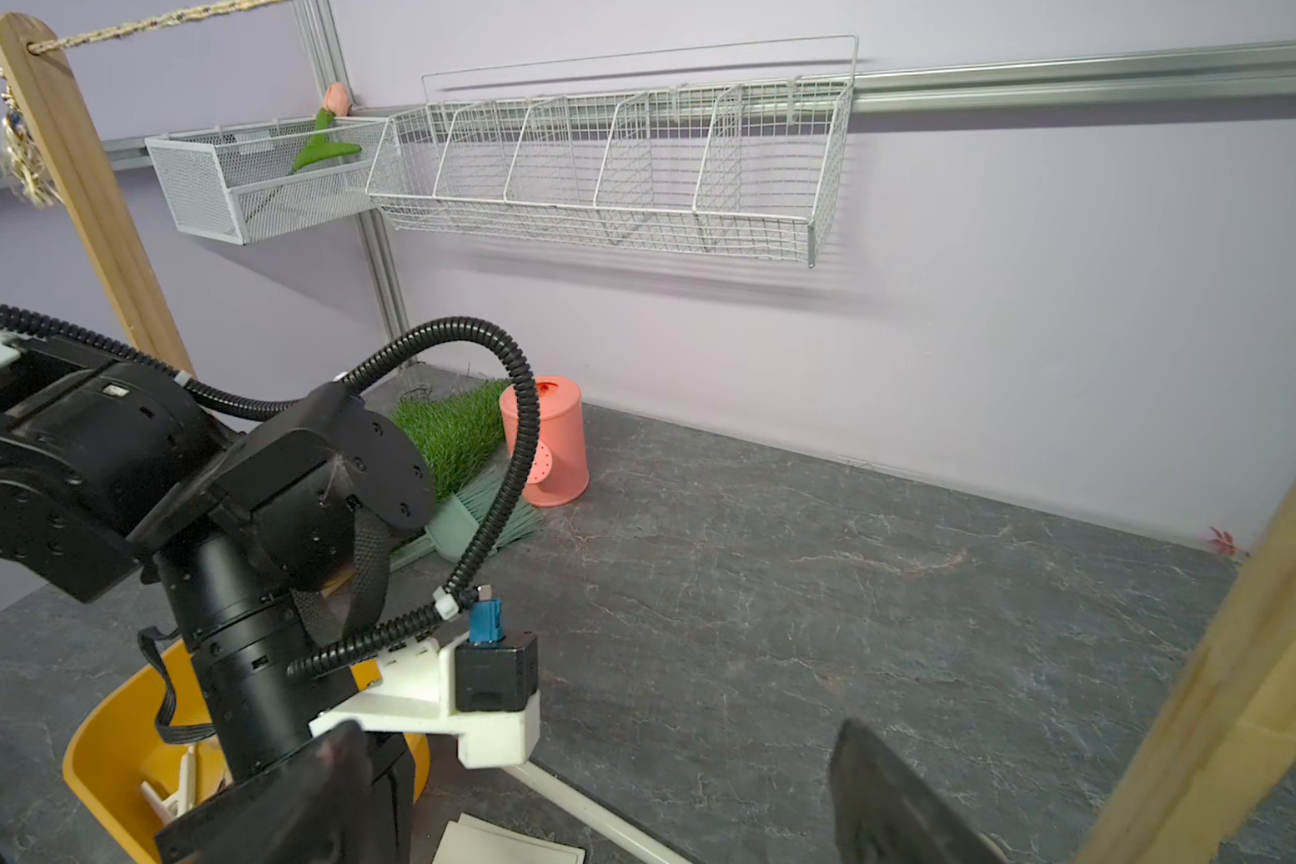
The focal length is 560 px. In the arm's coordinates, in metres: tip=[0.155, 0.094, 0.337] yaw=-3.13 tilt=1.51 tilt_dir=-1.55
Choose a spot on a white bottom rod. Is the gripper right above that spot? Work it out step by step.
White bottom rod: pixel (602, 821)
Spot straight below the gripper: below the picture
Error right in the picture ≈ -0.022 m
Error up in the picture ≈ 0.154 m
Picture right, in the arm's axes = (cos(yaw), sin(yaw)) = (cos(-3.13), sin(-3.13)) = (-1.000, -0.012)
Picture up, in the arm's axes = (-sin(yaw), cos(yaw)) = (0.012, -1.000)
Move = error right * picture right + error up * picture up = -0.022 * (-1.000, -0.012) + 0.154 * (0.012, -1.000) = (0.024, -0.154) m
Goal = tip + move = (0.155, 0.094) + (0.024, -0.154) = (0.179, -0.060) m
Length of the move = sqrt(0.024^2 + (-0.154)^2) = 0.156 m
Lined up (within 0.02 m)? 0.156 >= 0.02, so no
